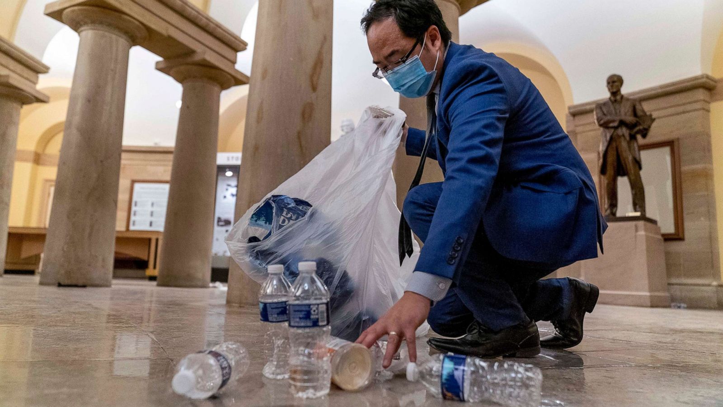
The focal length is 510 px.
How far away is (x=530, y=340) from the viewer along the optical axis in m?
1.63

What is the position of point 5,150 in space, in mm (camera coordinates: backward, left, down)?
(-8102, 5608, -830)

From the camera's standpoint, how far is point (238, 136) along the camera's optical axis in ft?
46.2

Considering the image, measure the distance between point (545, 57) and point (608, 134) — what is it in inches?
122

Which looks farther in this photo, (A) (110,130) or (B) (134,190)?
(B) (134,190)

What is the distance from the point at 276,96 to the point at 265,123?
0.18 m

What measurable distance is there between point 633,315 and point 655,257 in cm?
294

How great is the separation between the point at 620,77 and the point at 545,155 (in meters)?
6.73

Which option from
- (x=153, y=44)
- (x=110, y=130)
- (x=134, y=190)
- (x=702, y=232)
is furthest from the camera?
(x=134, y=190)

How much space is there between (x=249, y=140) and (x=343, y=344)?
7.45 ft

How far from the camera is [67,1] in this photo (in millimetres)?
5512

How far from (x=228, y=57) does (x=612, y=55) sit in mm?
6424

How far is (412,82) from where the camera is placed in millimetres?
1736

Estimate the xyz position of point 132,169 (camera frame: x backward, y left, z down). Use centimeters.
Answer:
(-1380, 616, -90)

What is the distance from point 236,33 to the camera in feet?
29.3

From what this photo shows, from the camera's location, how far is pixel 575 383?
1282mm

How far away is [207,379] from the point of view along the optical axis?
3.39 feet

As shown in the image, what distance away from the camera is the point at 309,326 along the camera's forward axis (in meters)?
1.14

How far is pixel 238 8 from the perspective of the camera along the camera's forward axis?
8828mm

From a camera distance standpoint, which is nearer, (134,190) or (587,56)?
(587,56)

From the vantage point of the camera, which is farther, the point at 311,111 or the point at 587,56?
the point at 587,56

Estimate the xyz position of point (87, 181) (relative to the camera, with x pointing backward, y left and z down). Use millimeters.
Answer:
(-5332, 2838, -227)

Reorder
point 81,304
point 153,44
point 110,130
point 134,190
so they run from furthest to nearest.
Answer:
point 134,190 > point 153,44 > point 110,130 > point 81,304
